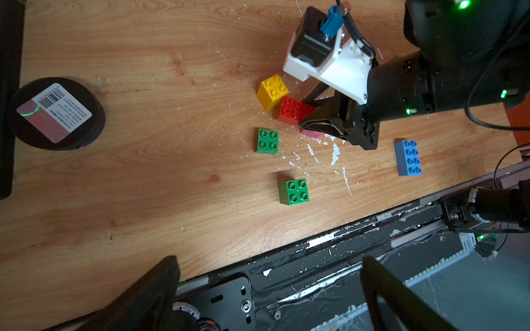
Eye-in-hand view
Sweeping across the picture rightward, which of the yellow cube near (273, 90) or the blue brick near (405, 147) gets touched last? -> the blue brick
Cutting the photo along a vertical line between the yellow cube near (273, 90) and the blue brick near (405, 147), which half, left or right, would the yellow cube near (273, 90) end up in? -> left
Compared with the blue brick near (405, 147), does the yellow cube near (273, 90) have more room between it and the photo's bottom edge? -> yes
